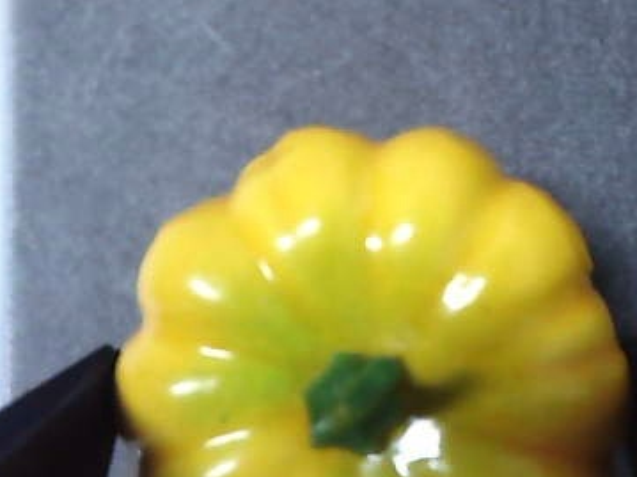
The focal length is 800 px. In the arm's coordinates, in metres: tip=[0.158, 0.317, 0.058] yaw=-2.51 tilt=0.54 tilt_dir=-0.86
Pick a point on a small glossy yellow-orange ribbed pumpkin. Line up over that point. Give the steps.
Small glossy yellow-orange ribbed pumpkin: at (371, 359)
Where the gripper would land: (373, 370)
Gap right in the picture ≈ 0.001 m
Gap up in the picture ≈ 0.003 m
Picture right, in the arm's axes = (cos(yaw), sin(yaw)) = (cos(-2.51), sin(-2.51)) = (-0.807, -0.590)
Picture up, in the arm's axes = (-sin(yaw), cos(yaw)) = (0.590, -0.807)
Move = gap right × picture right + gap up × picture up = 0.001 × (-0.807, -0.590) + 0.003 × (0.590, -0.807) = (0.001, -0.003) m
Goal = tip + move = (0.158, 0.317) + (0.001, -0.003) = (0.159, 0.314) m
Length of the move = √(0.001² + (-0.003)²) = 0.003 m
Lined up already (within 0.02 m)? 0.003 < 0.02, so yes
